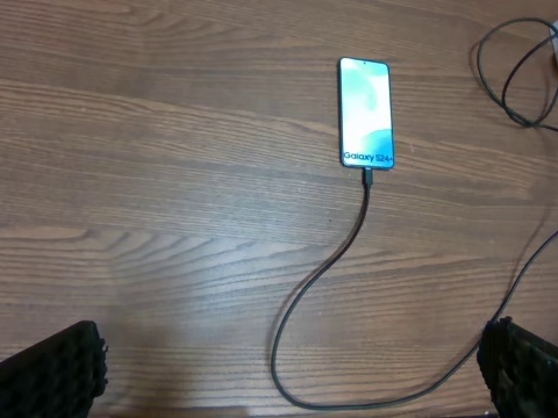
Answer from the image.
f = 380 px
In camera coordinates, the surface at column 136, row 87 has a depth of 453 mm.
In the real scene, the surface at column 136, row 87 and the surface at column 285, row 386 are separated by 391 mm, point to point.
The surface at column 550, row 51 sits 628 mm from the camera.
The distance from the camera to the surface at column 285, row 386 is 429 mm.
